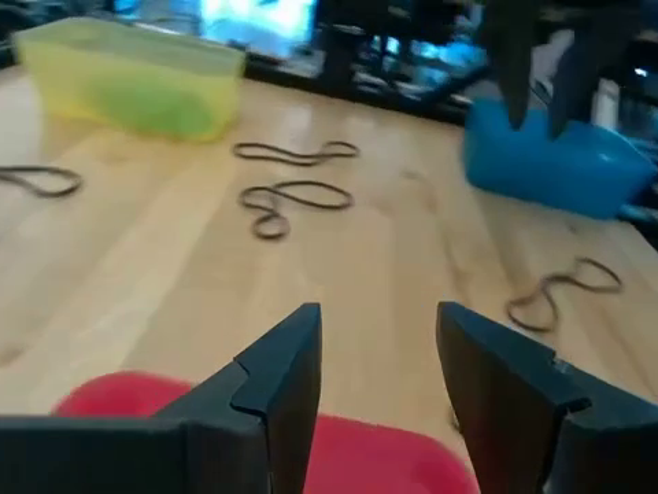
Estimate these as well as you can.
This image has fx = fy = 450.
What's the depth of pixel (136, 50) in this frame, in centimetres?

Roughly 50.3 cm.

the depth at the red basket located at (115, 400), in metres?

Roughly 0.136 m.

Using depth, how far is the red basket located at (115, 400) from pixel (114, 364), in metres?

Roughly 0.092 m.

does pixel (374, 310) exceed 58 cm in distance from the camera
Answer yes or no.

No.

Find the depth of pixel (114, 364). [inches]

Roughly 8.6 in.

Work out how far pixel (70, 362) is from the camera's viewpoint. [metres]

Roughly 0.214 m.

